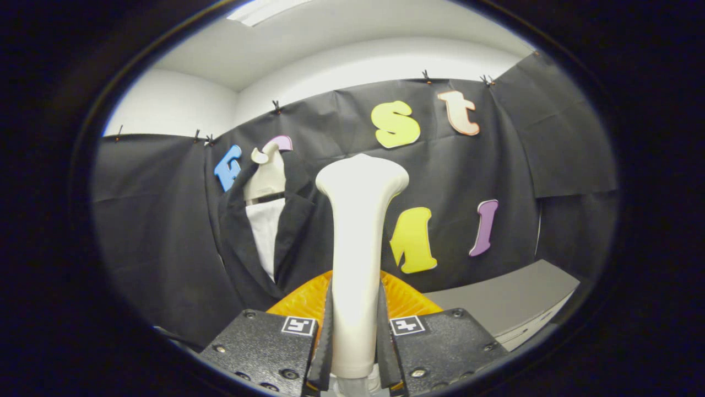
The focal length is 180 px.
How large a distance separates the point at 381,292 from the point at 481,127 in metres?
0.849

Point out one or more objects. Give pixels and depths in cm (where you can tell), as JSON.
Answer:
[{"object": "pale form", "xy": [269, 173], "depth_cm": 35.8}, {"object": "steamer", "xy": [358, 248], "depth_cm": 11.7}, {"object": "grey worktop", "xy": [506, 300]}, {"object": "black jacket", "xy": [242, 242], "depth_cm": 32.0}, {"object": "white shirt", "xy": [264, 234], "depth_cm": 33.1}]

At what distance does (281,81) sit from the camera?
4.273ft

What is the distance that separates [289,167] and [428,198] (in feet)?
1.713

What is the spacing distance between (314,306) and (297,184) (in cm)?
26.1

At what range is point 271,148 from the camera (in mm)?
357

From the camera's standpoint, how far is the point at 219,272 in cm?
70.3

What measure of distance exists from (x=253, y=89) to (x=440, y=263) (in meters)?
2.571

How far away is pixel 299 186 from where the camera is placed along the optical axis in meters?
0.307

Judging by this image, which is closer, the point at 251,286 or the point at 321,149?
the point at 251,286

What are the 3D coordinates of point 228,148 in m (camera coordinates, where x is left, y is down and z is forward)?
(0.803, -0.378, 0.839)

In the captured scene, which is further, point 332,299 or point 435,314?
point 332,299

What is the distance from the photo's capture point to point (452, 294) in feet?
1.362

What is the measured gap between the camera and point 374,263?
0.114 meters

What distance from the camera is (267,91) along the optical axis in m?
1.343

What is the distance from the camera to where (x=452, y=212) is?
2.087ft

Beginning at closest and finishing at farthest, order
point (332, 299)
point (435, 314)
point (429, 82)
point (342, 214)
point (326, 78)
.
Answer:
point (435, 314)
point (332, 299)
point (342, 214)
point (429, 82)
point (326, 78)

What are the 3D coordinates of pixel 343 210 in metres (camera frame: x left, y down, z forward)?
(0.011, 0.008, 0.135)
